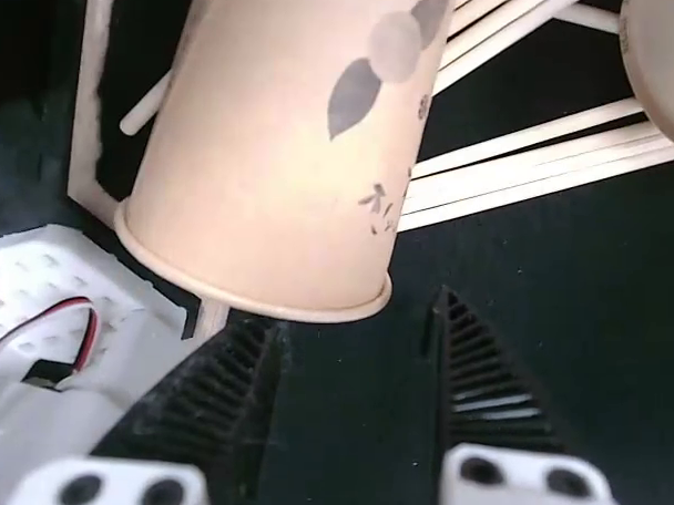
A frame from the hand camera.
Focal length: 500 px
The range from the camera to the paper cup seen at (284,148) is 10.2 centimeters.
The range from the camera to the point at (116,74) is 15.7 centimeters.
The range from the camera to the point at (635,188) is 17.9 centimeters.
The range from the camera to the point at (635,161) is 17.3 centimeters.
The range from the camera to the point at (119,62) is 15.6 centimeters.
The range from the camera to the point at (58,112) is 15.9 centimeters.
